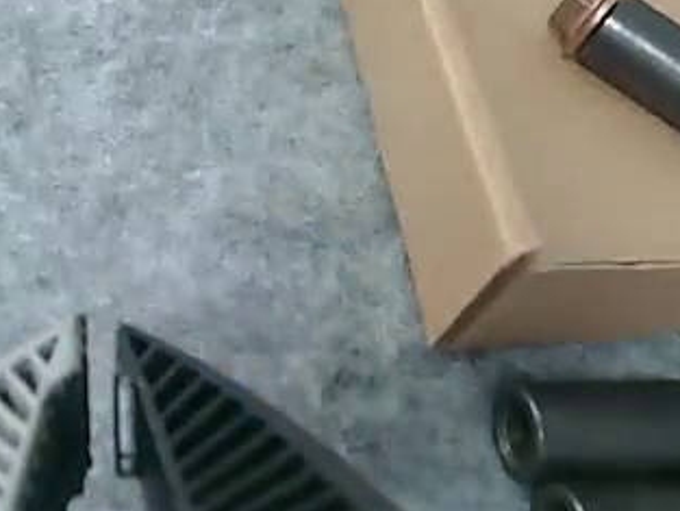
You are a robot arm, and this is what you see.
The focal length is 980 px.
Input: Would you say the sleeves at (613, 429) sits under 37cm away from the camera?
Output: yes
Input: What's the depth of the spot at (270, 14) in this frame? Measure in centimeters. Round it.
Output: 24cm
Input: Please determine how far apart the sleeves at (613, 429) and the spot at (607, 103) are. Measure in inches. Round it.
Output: 4in
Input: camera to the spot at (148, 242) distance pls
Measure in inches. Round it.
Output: 8in
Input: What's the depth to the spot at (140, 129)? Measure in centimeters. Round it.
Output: 21cm
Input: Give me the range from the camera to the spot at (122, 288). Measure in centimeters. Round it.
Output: 20cm
